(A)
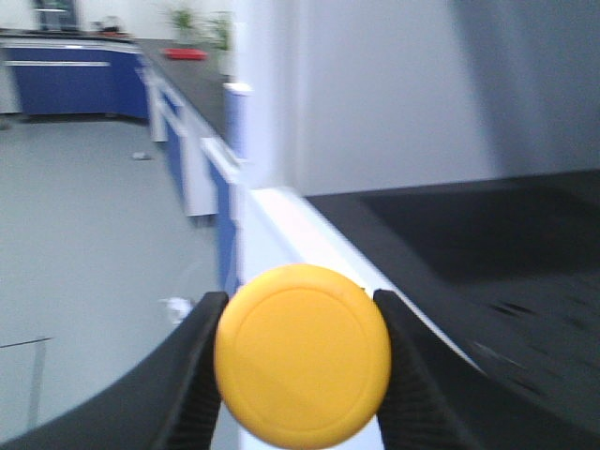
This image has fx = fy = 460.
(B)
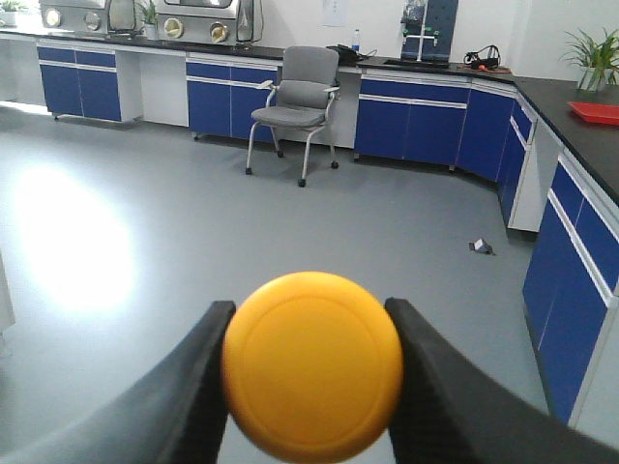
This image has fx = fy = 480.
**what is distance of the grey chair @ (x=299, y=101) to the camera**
Its depth is about 144.0 in.

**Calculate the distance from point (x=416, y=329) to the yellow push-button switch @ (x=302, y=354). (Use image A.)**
That's roughly 1.0 in.

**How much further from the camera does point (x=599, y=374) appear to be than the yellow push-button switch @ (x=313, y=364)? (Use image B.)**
About 46.0 in further away.

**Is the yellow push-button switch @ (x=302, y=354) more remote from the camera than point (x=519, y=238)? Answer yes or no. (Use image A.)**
No.

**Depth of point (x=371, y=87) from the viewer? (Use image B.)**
Roughly 144.3 in.

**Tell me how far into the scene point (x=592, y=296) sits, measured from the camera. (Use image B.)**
It's roughly 50.8 in from the lens.

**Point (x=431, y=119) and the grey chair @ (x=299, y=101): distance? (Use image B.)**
It comes to 38.8 in.

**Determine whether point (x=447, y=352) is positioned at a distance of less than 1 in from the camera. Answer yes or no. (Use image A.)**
No.

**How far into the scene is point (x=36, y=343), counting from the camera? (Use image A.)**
About 67.2 in.

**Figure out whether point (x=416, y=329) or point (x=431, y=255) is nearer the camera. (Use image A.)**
Point (x=416, y=329) is in front.

